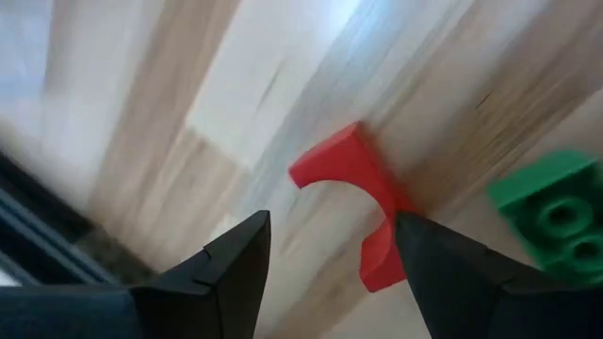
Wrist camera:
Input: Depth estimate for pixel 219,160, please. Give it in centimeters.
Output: 15.9
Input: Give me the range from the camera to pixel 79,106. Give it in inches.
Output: 6.8
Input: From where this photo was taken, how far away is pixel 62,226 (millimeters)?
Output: 195
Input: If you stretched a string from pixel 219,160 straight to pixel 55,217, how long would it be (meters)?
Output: 0.130
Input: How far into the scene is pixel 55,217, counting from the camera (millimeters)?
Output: 197
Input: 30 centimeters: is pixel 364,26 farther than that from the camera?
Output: No
